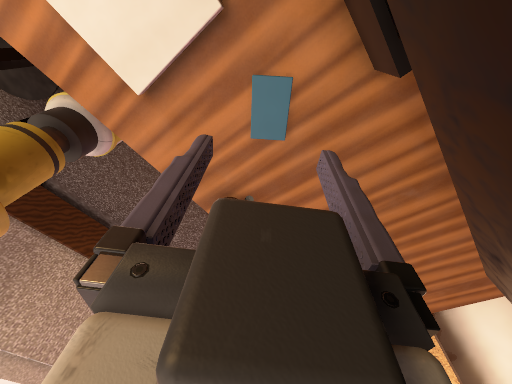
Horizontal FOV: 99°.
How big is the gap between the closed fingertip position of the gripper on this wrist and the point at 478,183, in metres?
0.17

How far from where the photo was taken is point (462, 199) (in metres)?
0.23

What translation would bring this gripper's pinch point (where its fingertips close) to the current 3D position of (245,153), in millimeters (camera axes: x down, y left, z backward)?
(-34, 25, -197)

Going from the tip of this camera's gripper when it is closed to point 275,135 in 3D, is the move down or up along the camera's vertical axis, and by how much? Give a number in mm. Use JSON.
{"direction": "up", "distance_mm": 58}

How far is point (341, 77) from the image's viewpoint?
28.9cm

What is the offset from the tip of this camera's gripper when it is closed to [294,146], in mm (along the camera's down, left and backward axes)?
(-43, -54, -184)

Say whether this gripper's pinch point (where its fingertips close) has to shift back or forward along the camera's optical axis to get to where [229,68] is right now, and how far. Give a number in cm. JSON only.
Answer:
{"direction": "forward", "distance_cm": 12.5}

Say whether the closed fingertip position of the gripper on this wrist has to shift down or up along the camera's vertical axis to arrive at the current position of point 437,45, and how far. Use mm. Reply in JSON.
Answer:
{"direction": "up", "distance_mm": 55}

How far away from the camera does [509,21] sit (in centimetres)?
8.2

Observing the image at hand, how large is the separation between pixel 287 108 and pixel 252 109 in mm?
51

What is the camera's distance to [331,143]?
343mm

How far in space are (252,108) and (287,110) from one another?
0.167 feet

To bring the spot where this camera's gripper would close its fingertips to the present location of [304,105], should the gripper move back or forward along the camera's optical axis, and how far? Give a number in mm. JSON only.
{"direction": "forward", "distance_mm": 147}

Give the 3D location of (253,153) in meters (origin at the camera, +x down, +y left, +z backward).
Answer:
(-0.064, 0.004, -0.362)

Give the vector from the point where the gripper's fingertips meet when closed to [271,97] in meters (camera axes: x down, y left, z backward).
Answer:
(-0.103, -0.014, -0.140)

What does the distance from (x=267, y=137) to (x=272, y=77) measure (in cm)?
8.4

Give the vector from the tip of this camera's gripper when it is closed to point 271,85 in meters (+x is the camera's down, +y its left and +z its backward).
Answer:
(-0.116, -0.013, -0.131)

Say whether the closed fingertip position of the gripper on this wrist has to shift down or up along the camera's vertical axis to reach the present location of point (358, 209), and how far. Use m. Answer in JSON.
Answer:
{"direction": "down", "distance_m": 0.038}

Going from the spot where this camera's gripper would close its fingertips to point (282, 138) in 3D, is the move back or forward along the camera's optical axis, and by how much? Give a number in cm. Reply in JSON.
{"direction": "forward", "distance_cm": 17.5}

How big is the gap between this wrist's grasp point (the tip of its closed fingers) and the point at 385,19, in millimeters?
172
